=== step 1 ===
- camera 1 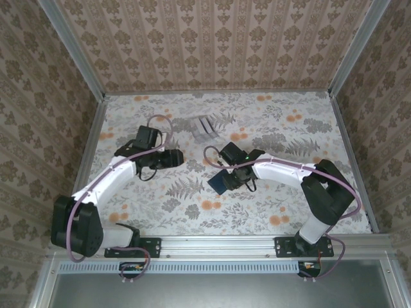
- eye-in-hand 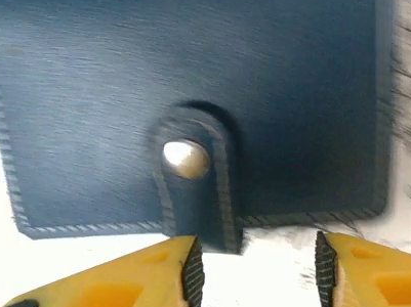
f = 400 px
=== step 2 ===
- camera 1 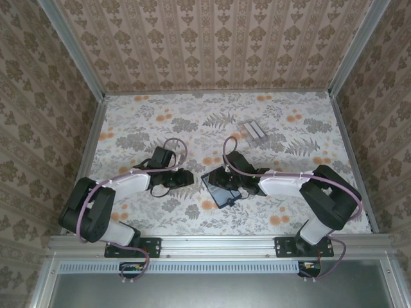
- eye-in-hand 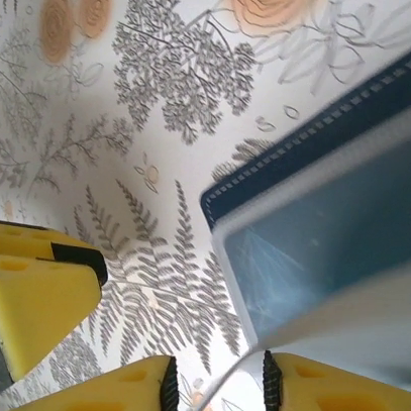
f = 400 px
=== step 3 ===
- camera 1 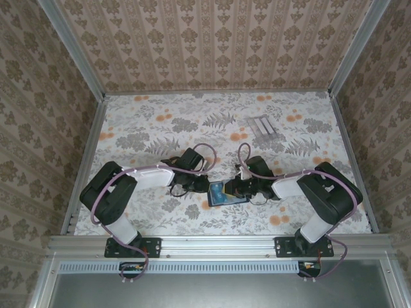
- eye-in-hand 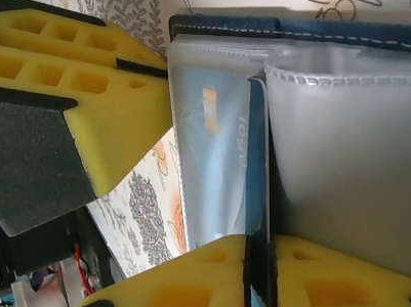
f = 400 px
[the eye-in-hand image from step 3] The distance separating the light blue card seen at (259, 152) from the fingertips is 2.5 cm.
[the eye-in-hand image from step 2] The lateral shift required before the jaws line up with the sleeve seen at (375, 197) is 4.1 cm to the right.
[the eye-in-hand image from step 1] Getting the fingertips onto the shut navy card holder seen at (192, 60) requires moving 1.7 cm to the left, 3.9 cm up and 2.5 cm forward.
